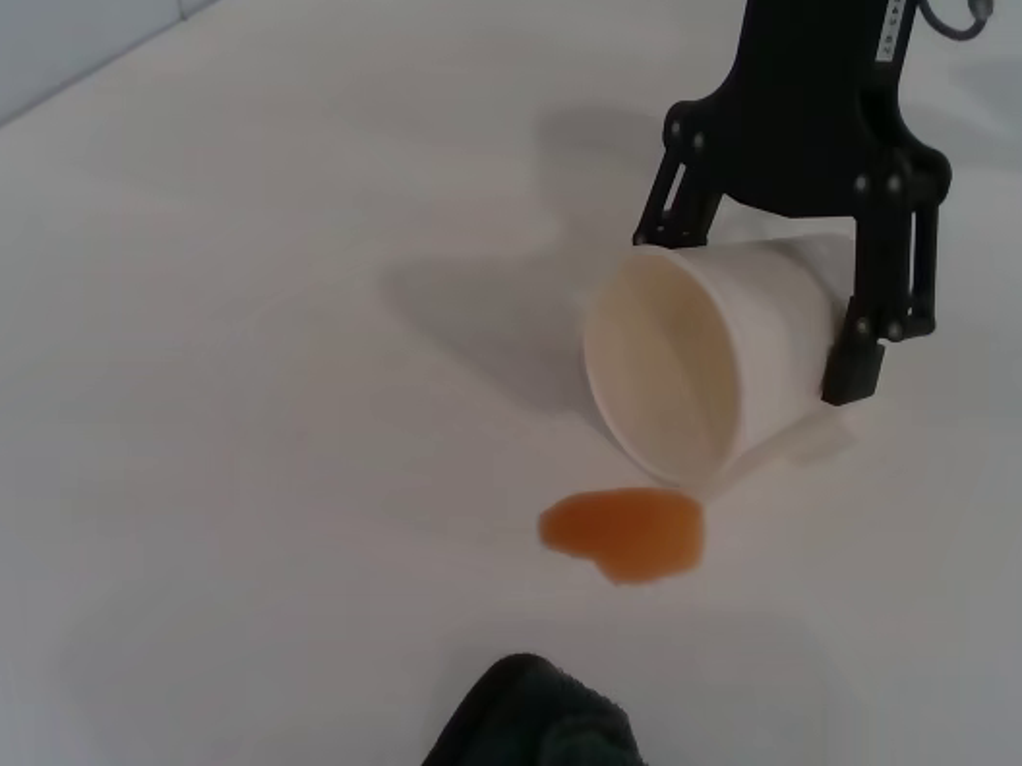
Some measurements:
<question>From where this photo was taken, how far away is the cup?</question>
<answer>The camera is 359mm from the cup.</answer>
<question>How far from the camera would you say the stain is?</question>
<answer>I'd estimate 348mm.</answer>
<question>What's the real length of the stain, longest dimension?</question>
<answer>I'd guess 48mm.</answer>
